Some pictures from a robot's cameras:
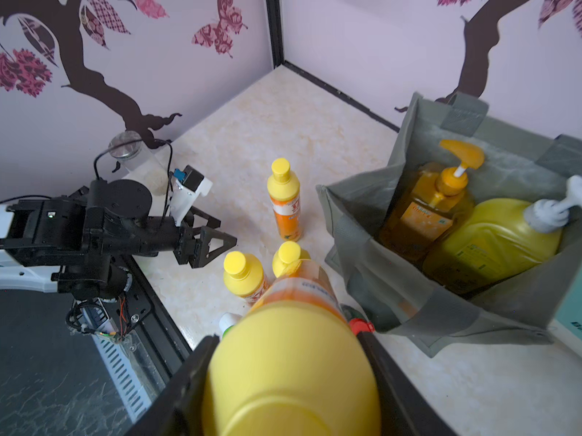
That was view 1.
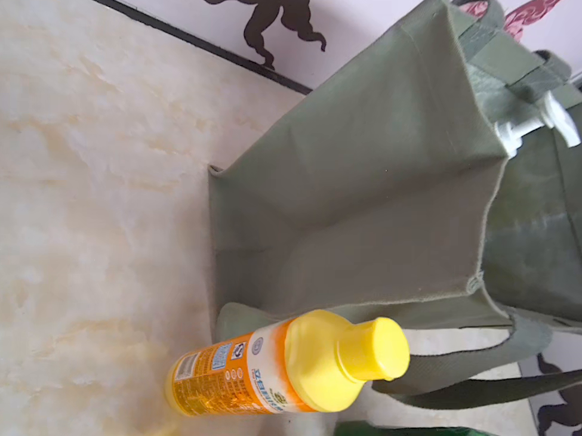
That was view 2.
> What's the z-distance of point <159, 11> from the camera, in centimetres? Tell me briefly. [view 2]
About 53.3 centimetres.
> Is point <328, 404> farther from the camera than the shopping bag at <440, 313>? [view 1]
no
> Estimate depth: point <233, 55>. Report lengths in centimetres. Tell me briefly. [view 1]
About 75.3 centimetres from the camera.
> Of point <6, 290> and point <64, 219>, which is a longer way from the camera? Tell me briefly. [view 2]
That would be point <64, 219>.
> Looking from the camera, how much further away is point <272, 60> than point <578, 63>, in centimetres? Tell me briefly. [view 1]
45.8 centimetres more distance.
